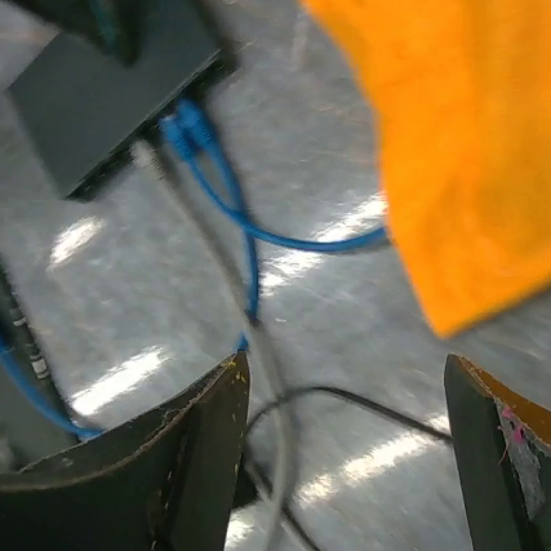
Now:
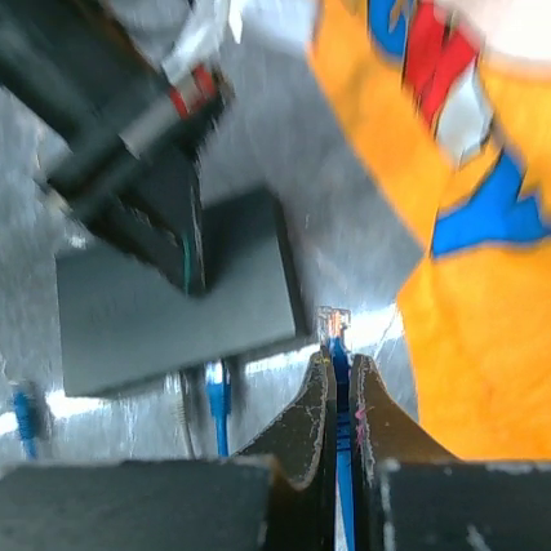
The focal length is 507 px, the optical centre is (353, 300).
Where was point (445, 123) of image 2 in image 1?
out of view
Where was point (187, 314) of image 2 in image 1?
[128, 82]
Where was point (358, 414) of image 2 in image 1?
on the gripper
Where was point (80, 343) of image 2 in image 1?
[54, 150]
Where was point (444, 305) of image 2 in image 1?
out of view
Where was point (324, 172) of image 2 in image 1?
out of view
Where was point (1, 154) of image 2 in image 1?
out of view
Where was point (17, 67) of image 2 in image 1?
moved
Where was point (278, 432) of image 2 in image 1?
on the gripper
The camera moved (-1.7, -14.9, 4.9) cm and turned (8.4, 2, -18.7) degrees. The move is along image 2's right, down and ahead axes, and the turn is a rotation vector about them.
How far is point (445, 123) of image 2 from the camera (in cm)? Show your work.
Same point in image 1: out of view, so can't triangulate
Estimated depth ≈ 25.1 cm
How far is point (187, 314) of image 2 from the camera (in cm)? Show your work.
Same point in image 1: (128, 82)
Lens distortion: small
Without the rotation = (128, 82) rotated by (-8.4, -2, 18.7) degrees = (188, 103)
Parallax in y = 103 − 314 = -211 px
Pixels from centre = 103 − 300 = -197 px
Depth = (focal length × move down − pixels from centre × move ahead) ÷ parallax = (507 × (-14.9) − (-197) × 4.9) ÷ (-211) = (-7554.3 − (-965.3)) ÷ (-211) = -6589 ÷ (-211) = 31.2 cm
